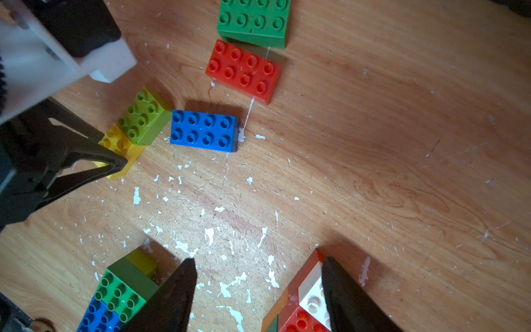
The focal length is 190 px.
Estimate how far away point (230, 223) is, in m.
0.202
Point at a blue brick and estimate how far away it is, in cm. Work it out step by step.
Location: (205, 130)
Opposite edges: (171, 127), (237, 135)
Apparent size = √((237 − 171)² + (135 − 127)²) = 66 px
Real size ≈ 6.8 cm
Depth = focal length × real size / apparent size = 190 × 6.8 / 66 = 19.6 cm
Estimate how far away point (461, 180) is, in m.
0.163
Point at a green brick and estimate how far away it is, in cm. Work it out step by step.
Location: (251, 21)
Opposite edges: (218, 18), (287, 24)
Apparent size = √((287 − 218)² + (24 − 18)²) = 69 px
Real size ≈ 6.3 cm
Depth = focal length × real size / apparent size = 190 × 6.3 / 69 = 17.3 cm
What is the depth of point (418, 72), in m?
0.164
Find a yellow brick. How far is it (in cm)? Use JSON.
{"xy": [115, 141], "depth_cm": 19.7}
